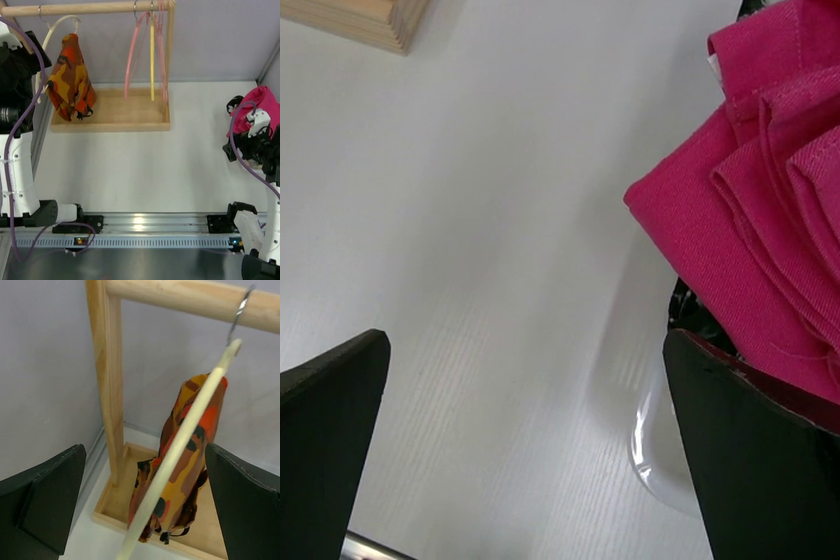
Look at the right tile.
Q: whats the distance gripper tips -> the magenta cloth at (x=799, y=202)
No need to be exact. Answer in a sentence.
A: The gap from the gripper tips to the magenta cloth at (x=799, y=202) is around 0.13 meters.
